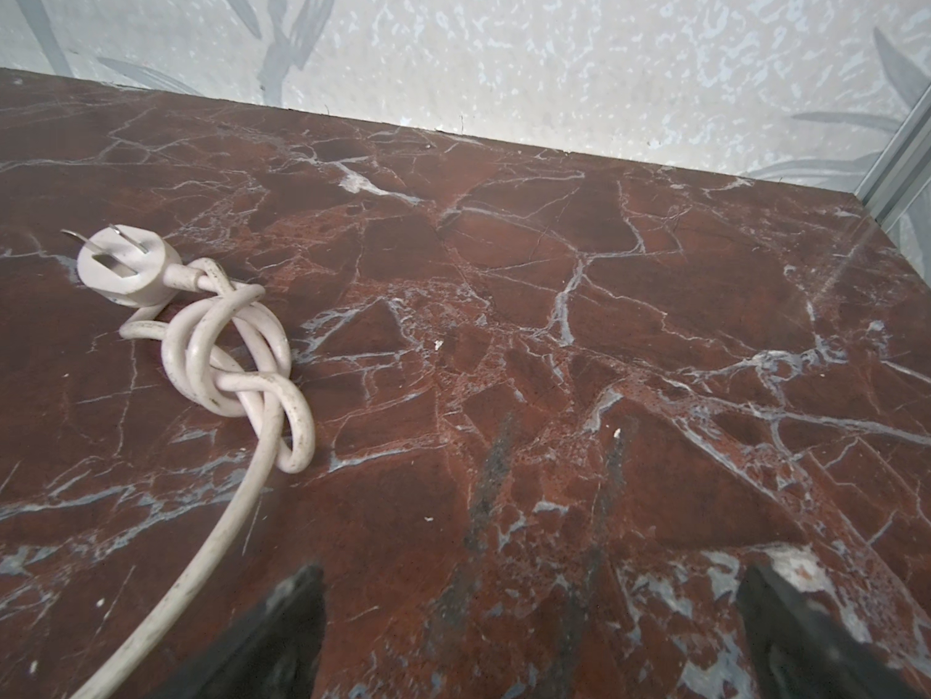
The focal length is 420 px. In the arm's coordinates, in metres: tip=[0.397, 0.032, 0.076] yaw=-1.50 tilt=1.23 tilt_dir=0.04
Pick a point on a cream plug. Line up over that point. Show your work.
Cream plug: at (124, 272)
Going straight down, the gripper lands at: (504, 647)
Offset right in the image ~ -0.189 m
Offset up in the image ~ 0.135 m
Image right, in the arm's axes = (cos(yaw), sin(yaw)) = (cos(-1.50), sin(-1.50)) = (0.071, -0.997)
Image up, in the arm's axes = (-sin(yaw), cos(yaw)) = (0.997, 0.071)
Move = offset right * image right + offset up * image up = -0.189 * (0.071, -0.997) + 0.135 * (0.997, 0.071) = (0.121, 0.198) m
New position = tip + move = (0.397, 0.032) + (0.121, 0.198) = (0.518, 0.230) m
Distance to move = sqrt(0.121**2 + 0.198**2) = 0.232 m
Lined up before the move (within 0.02 m)? 0.232 >= 0.02, so no
